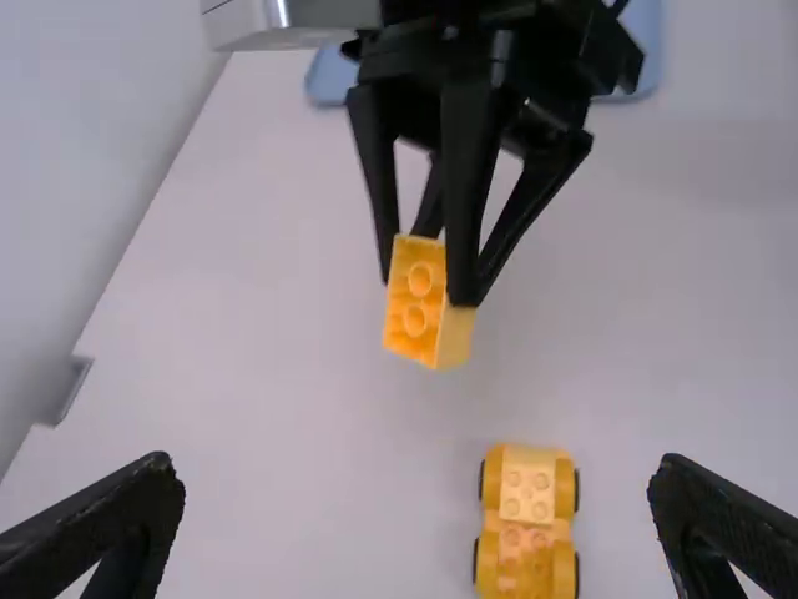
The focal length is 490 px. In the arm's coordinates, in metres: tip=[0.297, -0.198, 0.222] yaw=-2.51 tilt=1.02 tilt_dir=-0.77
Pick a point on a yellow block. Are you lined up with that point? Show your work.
Yellow block: pixel (428, 331)
Where the gripper would land if lowered vertically: (516, 558)
Error right in the image ≈ -0.011 m
Error up in the image ≈ 0.069 m
Image right, in the arm's axes = (cos(yaw), sin(yaw)) = (cos(-2.51), sin(-2.51)) = (-0.807, -0.590)
Image up, in the arm's axes = (-sin(yaw), cos(yaw)) = (0.590, -0.807)
Move = error right × image right + error up × image up = -0.011 × (-0.807, -0.590) + 0.069 × (0.590, -0.807) = (0.050, -0.049) m
Target = tip + move = (0.297, -0.198) + (0.050, -0.049) = (0.347, -0.247) m
Distance to move = √(0.050² + (-0.049)²) = 0.070 m
Lined up (within 0.02 m)? 0.070 ≥ 0.02, so no
